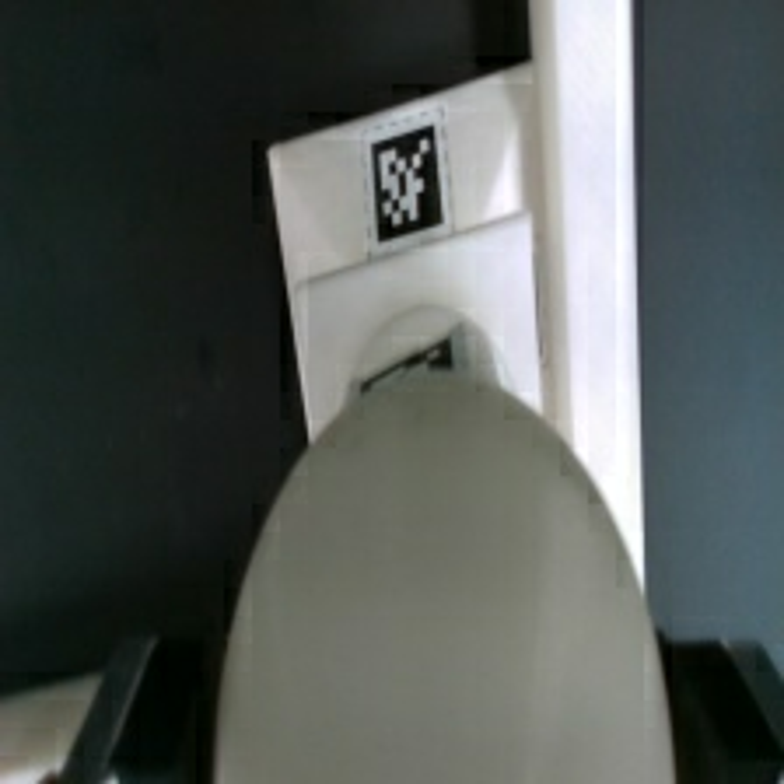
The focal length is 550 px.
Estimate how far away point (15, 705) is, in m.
0.221
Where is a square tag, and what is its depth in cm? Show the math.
Pixel: (407, 176)
Opposite edges: (366, 186), (446, 177)
Size in the image = sqrt((446 - 366)**2 + (186 - 177)**2) = 81 px
Real size ~ 2.4 cm
Depth = focal length * real size / size in the image = 550 * 2.4 / 81 = 16.3 cm
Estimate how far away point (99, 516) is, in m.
0.208
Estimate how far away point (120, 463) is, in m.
0.204
